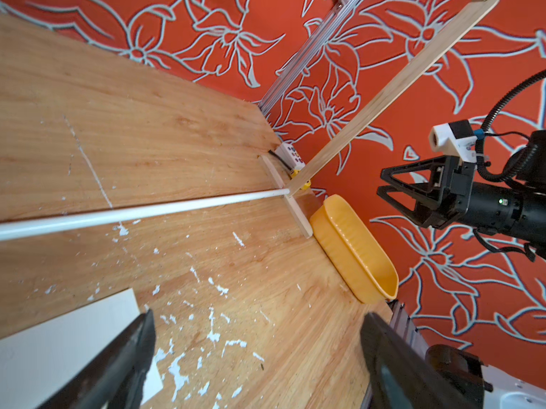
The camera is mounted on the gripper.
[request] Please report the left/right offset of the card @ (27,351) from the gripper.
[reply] It's 17.8 cm left.
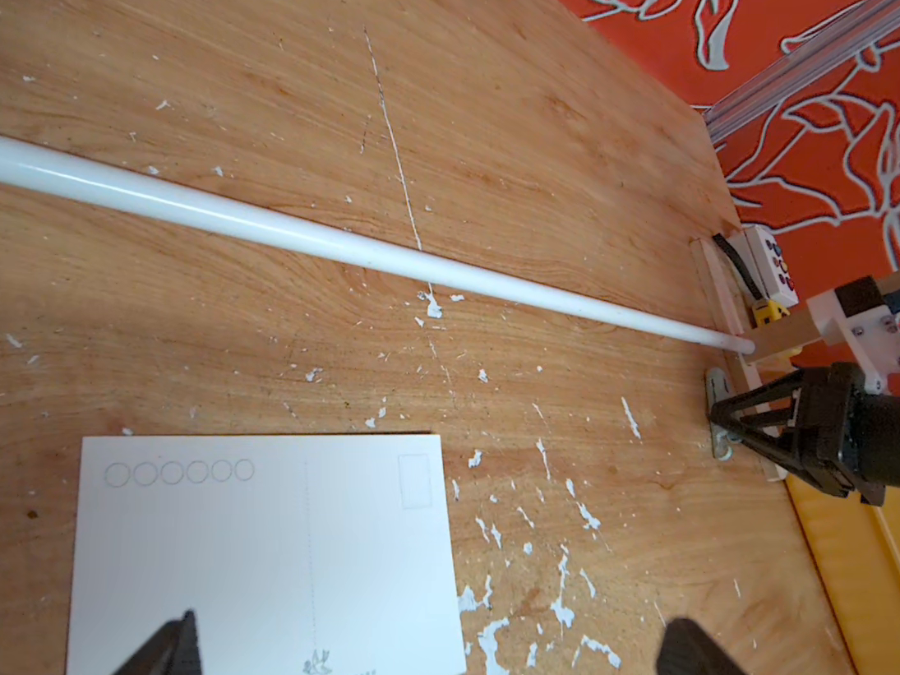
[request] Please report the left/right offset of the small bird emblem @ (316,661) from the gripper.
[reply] It's 4.1 cm left.
